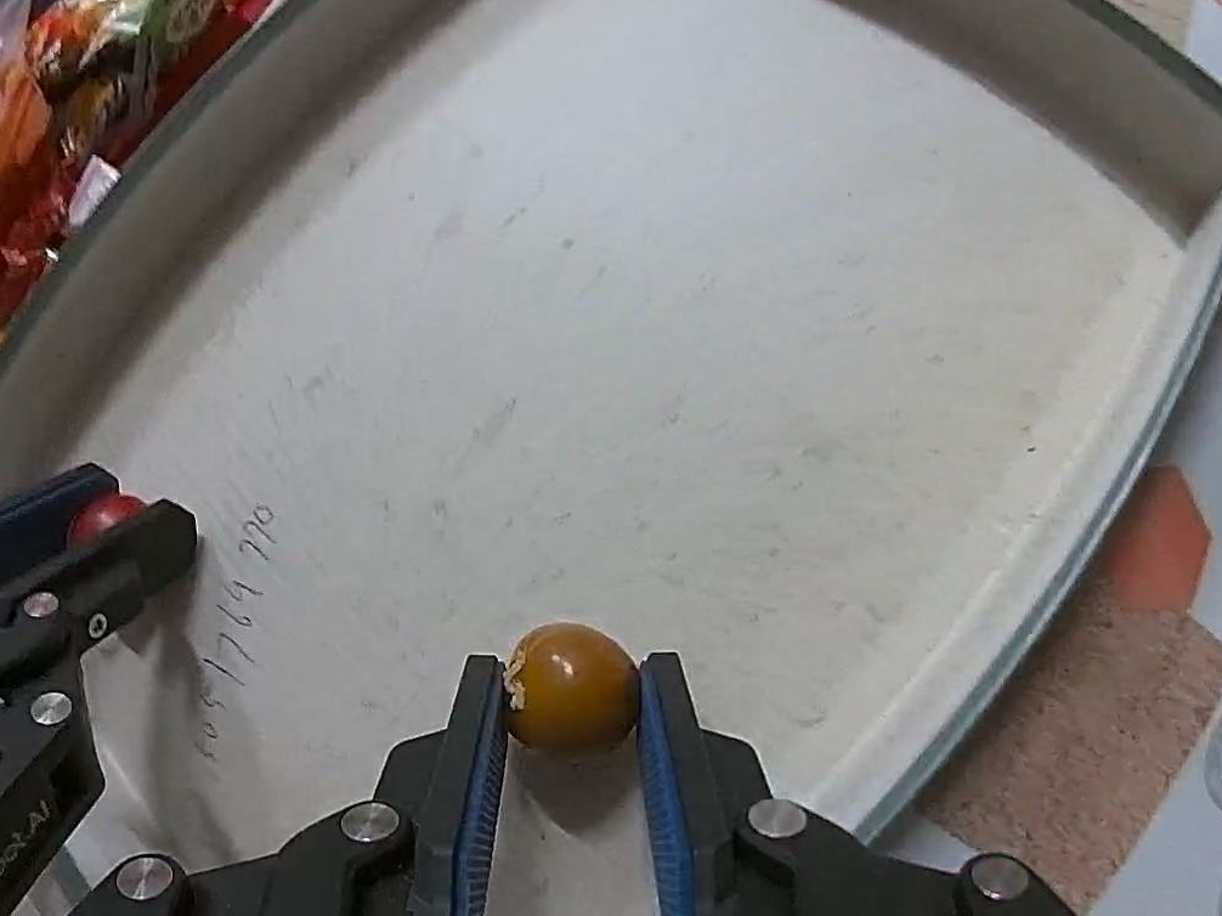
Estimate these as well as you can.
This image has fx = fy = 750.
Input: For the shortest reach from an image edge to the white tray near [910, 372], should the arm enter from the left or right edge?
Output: Right
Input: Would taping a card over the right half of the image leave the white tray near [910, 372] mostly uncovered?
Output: No
